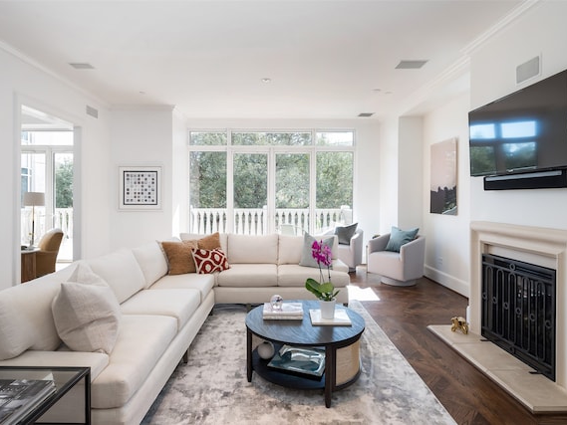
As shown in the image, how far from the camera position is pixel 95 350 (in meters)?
1.71

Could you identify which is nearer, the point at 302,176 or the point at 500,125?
the point at 500,125

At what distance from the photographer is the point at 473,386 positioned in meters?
2.27

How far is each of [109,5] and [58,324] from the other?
2.38 meters

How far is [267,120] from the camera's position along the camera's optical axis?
254 inches

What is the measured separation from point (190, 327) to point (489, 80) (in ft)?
11.1

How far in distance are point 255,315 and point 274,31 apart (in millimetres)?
2456

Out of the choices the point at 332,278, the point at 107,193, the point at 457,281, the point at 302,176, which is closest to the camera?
the point at 332,278

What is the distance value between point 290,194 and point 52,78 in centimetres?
405

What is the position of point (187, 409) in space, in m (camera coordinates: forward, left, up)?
(1.99, 0.57, -1.17)

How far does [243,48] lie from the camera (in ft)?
11.0

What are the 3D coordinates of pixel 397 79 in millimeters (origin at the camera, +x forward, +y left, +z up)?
(4252, -1437, 1689)

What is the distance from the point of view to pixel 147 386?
5.83ft

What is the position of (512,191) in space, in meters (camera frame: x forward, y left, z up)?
(2.75, -1.87, 0.17)

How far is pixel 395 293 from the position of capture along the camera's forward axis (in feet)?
15.0

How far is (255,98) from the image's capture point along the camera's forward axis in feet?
16.5

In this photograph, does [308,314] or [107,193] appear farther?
[107,193]

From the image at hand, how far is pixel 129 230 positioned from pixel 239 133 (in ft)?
8.80

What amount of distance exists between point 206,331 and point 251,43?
280 cm

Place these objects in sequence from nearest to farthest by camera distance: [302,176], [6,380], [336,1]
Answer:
[6,380], [336,1], [302,176]

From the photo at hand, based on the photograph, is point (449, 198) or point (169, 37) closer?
point (169, 37)

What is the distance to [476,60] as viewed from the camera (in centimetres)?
328

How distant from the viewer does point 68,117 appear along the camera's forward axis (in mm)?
4453
